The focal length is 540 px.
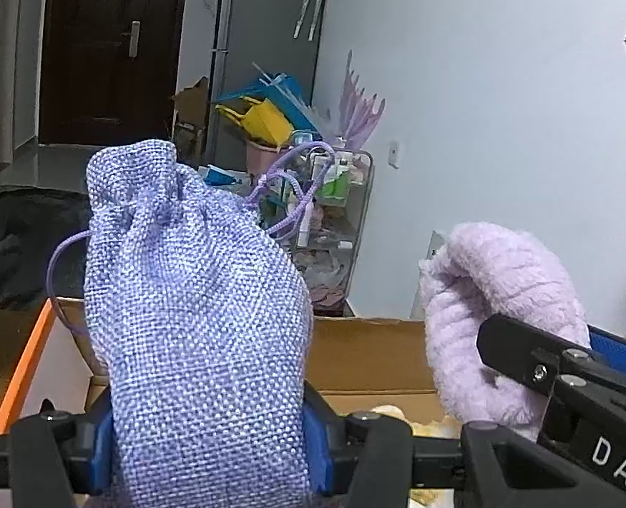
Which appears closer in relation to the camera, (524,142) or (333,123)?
(524,142)

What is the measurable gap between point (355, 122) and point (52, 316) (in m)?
1.944

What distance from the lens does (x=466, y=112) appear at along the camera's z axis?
1.338 m

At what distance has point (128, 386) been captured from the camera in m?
0.115

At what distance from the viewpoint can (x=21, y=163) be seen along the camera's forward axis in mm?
3535

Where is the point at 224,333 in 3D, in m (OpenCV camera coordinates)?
(-0.022, 0.019, 0.129)

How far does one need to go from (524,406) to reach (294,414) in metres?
0.088

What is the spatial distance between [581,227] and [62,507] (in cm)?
101.9

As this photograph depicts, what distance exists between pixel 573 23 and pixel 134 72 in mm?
3935

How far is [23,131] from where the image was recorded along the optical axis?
3.801 m

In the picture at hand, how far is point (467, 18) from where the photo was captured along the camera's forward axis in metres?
1.321

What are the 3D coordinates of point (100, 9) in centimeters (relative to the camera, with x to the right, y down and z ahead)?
(-167.1, -204.4, 383.5)

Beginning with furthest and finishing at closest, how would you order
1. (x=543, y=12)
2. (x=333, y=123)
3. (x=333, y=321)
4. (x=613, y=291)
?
(x=333, y=123) > (x=543, y=12) > (x=613, y=291) > (x=333, y=321)

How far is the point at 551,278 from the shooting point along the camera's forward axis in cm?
17.8

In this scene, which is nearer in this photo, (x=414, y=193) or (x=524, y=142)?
(x=524, y=142)

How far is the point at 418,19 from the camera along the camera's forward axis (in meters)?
1.595

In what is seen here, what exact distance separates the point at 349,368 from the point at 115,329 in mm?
294

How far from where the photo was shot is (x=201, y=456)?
0.111 m

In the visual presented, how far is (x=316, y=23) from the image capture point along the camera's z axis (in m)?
2.687

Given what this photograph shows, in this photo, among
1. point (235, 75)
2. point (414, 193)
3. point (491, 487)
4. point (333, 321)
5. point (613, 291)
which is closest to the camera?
point (491, 487)

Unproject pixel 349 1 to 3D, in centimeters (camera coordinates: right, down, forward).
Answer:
(20.6, -115.5, 227.4)

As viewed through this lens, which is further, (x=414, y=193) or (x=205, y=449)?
(x=414, y=193)

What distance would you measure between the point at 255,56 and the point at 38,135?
254.7cm
